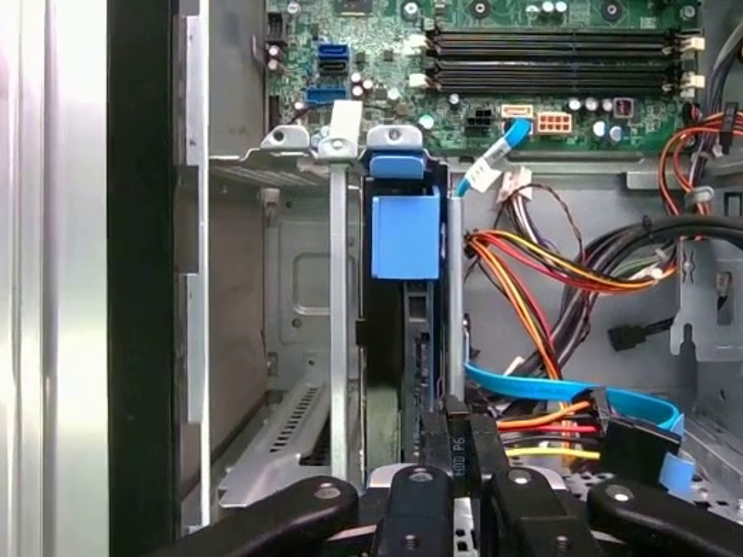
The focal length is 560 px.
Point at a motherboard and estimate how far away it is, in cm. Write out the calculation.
Location: (443, 2)
Edge pixels: (269, 14), (696, 14)
Apparent size = 696 - 269 = 427 px
Physical size ~ 24.3 cm
Distance from the camera = focal length * physical size / apparent size = 560 * 24.3 / 427 = 31.9 cm
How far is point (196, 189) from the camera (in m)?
0.168
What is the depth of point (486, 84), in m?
0.316
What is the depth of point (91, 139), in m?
0.337
